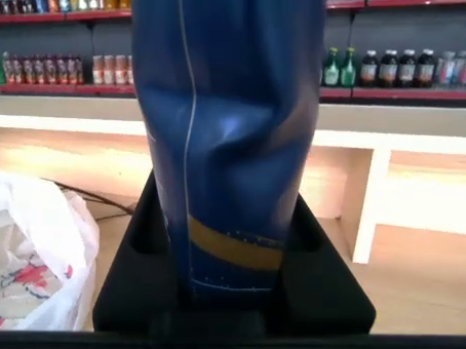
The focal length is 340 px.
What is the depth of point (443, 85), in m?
1.49
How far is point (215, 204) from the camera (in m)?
0.06
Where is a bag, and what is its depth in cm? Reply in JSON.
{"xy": [11, 232], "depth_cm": 46.8}
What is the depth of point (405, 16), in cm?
153.6
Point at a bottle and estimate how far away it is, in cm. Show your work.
Position in the image: (409, 62)
Endpoints: (404, 88), (409, 49)
Span in the image = sqrt((409 - 404)^2 + (88 - 49)^2) = 39 px
Actual span: about 18.8 cm
Depth = focal length * actual span / span in the image = 340 * 18.8 / 39 = 163.9 cm
